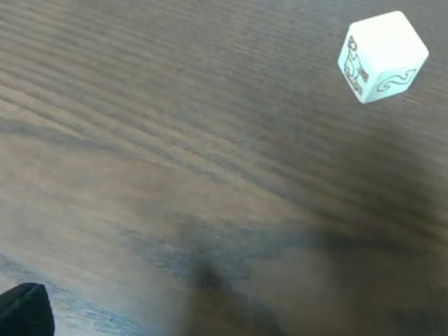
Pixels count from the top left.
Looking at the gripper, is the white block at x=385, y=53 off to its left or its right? right
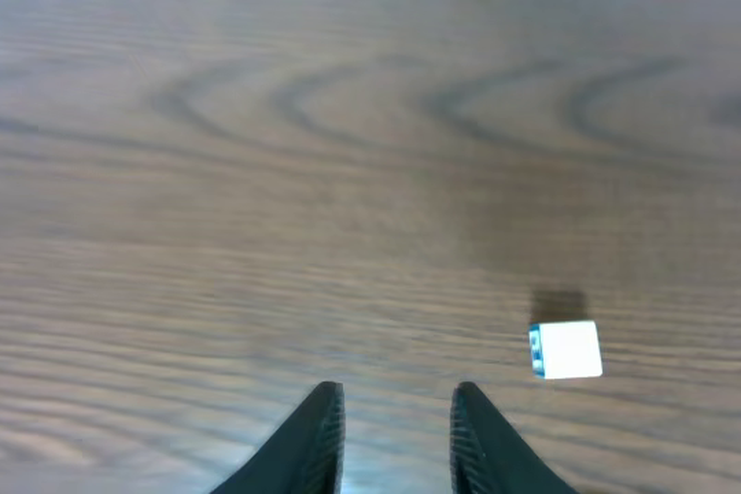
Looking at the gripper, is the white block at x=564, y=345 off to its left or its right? right
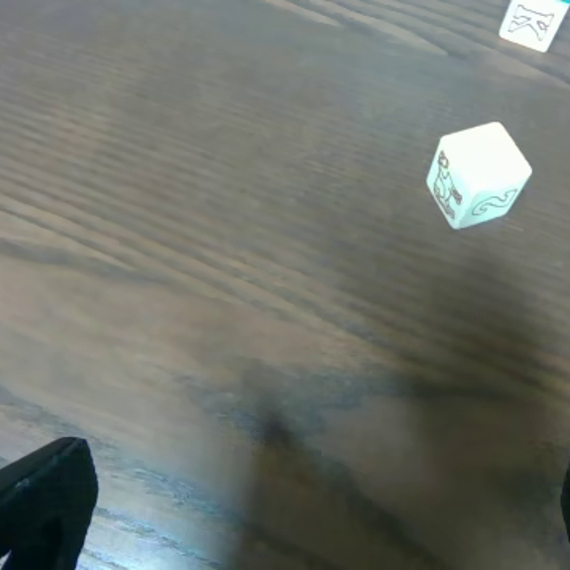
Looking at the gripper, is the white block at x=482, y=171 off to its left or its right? right
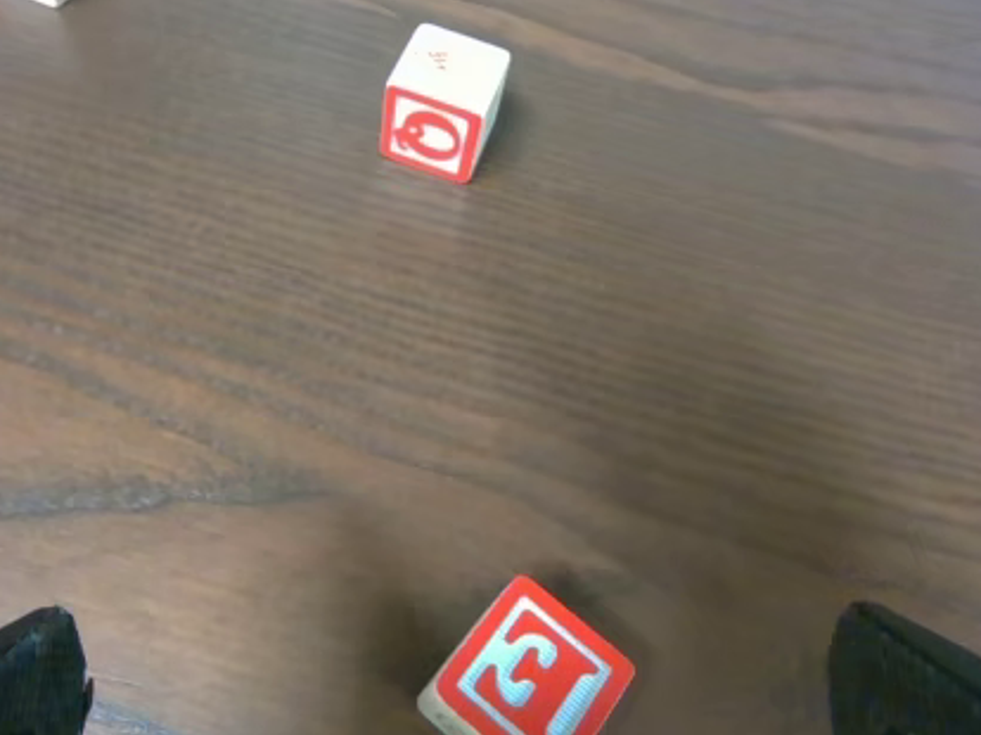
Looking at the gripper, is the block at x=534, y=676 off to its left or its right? right
